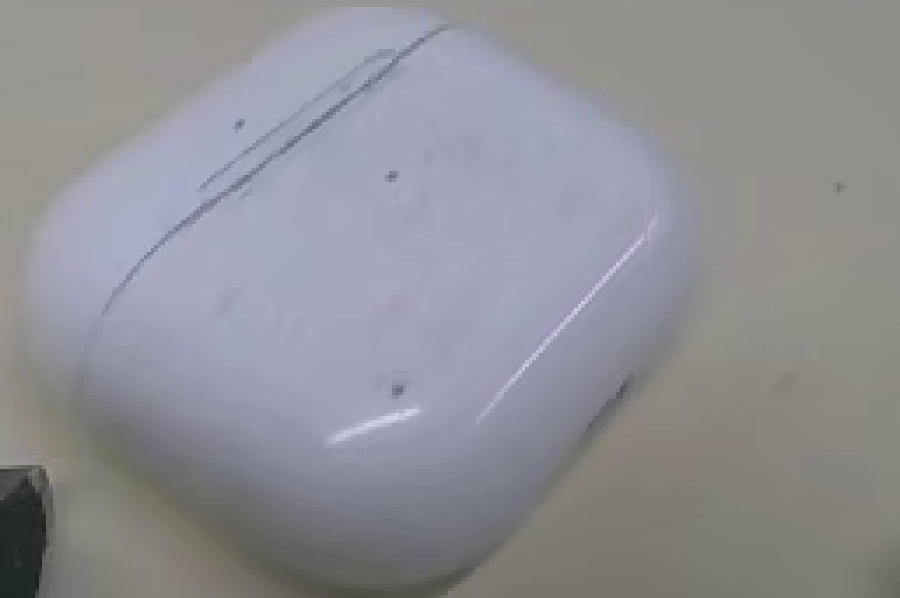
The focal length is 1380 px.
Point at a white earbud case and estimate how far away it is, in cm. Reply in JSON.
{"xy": [362, 292], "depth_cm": 10.6}
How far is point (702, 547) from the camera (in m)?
0.11
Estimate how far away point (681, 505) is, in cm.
11.7
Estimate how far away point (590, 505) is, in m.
0.12
